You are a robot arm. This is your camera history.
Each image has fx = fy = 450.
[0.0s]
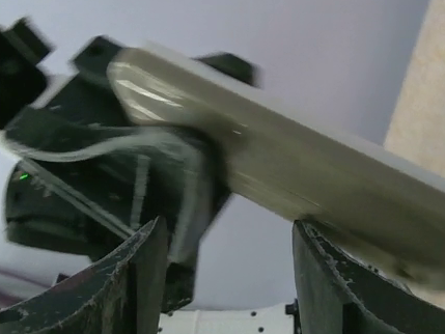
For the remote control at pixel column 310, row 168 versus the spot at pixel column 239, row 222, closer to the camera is the remote control at pixel column 310, row 168.
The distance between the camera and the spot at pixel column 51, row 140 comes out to one hundred ninety-four millimetres.
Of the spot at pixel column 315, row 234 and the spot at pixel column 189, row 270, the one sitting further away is the spot at pixel column 189, row 270.
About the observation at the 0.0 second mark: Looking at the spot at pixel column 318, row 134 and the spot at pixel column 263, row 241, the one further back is the spot at pixel column 263, row 241.
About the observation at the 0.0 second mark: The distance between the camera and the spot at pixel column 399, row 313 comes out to seventy-four millimetres.
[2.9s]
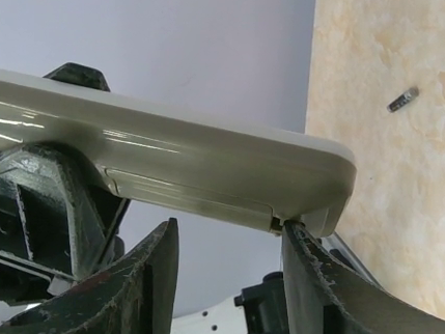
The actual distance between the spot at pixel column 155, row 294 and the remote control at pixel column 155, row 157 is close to fifty-one millimetres.
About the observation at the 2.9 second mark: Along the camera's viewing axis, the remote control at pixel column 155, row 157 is one hundred forty millimetres out.
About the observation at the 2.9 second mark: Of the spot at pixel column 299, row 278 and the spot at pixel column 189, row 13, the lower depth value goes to the spot at pixel column 299, row 278.
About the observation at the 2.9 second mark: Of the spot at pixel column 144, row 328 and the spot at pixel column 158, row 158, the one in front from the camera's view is the spot at pixel column 144, row 328.
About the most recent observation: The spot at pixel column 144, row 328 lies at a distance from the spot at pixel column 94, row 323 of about twenty-four millimetres.
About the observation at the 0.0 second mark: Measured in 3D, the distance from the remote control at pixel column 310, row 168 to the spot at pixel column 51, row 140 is one hundred nineteen millimetres.
